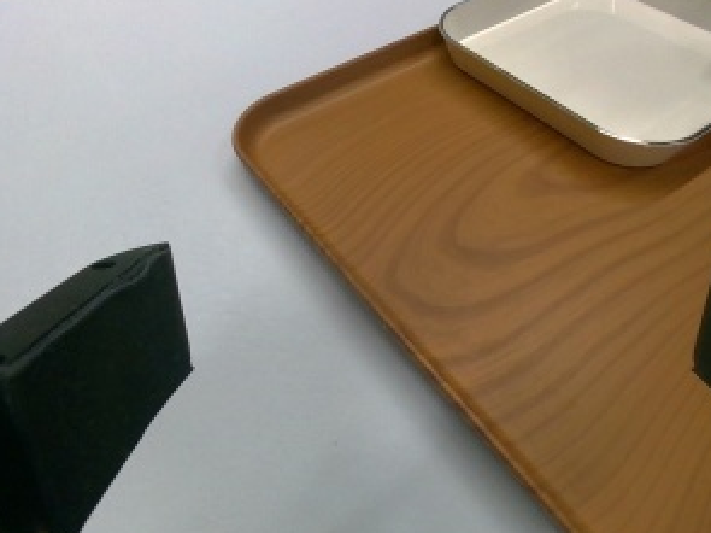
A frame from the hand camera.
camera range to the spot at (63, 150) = 269 mm
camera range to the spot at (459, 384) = 169 mm
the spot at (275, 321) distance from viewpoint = 196 mm
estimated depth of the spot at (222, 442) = 170 mm
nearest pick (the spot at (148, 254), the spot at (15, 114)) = the spot at (148, 254)
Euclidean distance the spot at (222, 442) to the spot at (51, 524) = 107 mm
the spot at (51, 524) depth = 66 mm
